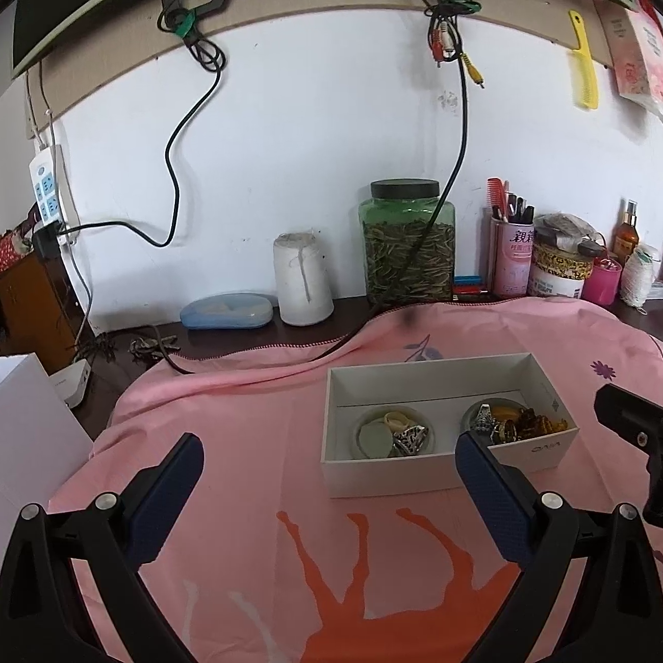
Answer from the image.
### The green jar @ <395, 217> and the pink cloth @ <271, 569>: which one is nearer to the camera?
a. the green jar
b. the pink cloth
b. the pink cloth

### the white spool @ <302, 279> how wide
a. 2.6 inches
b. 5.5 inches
a. 2.6 inches

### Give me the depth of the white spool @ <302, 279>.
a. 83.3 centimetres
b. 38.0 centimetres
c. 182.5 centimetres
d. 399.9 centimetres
b. 38.0 centimetres

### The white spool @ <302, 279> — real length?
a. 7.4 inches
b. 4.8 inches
b. 4.8 inches

